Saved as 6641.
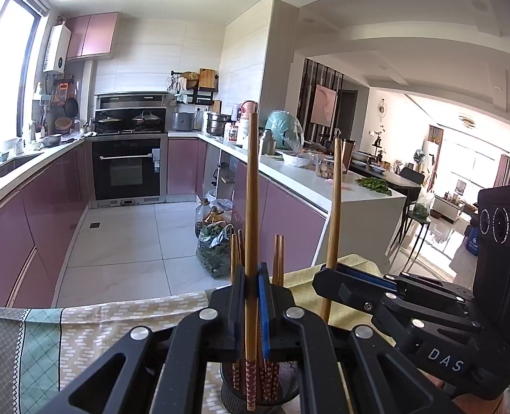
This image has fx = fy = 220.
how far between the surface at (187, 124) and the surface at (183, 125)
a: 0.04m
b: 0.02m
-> a
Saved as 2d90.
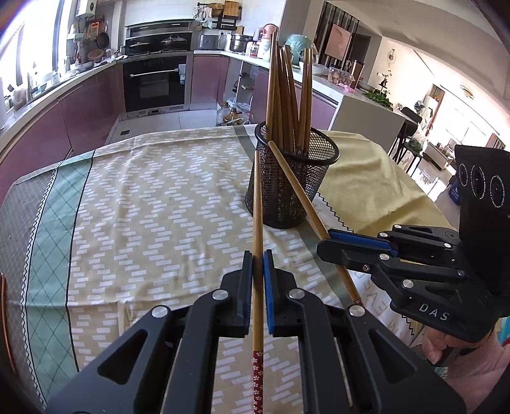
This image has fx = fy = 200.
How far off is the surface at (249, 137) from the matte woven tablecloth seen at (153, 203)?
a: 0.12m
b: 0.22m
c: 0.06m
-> b
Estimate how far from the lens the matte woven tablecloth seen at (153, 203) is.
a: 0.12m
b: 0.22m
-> b
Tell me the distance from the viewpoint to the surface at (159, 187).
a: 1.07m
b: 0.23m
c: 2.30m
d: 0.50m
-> b
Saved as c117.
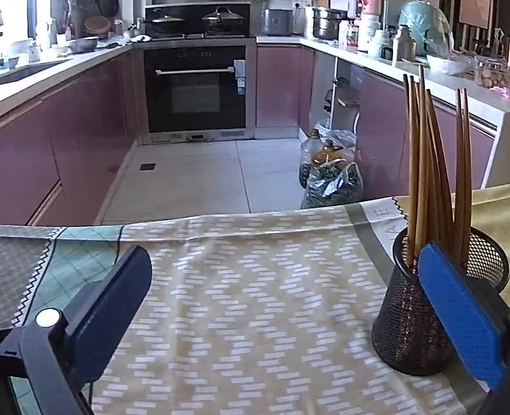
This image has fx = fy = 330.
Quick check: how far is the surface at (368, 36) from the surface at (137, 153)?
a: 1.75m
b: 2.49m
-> a
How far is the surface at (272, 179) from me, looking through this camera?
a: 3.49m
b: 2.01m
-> b
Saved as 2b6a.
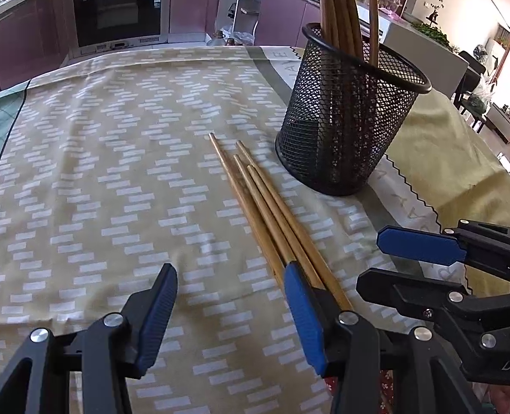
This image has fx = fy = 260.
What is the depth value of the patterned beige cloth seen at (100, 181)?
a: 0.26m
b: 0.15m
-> b
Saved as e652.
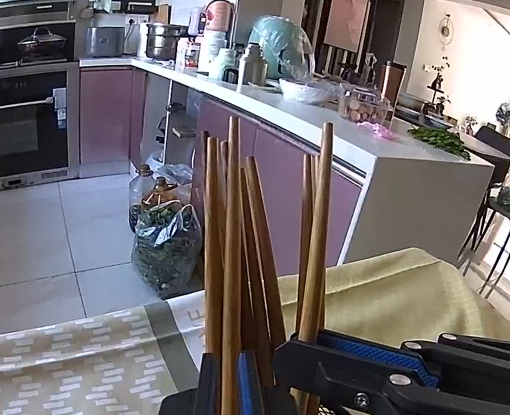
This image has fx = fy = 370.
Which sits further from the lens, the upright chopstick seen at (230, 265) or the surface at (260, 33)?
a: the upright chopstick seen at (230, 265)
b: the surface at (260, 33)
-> b
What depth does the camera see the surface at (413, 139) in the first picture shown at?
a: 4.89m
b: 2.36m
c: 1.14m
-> a
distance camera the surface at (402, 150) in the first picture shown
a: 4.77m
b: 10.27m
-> a
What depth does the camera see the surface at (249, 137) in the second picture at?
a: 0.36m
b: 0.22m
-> a
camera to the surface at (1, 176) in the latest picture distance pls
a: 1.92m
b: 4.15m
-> a
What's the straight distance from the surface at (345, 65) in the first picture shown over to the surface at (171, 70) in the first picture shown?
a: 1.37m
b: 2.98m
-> b
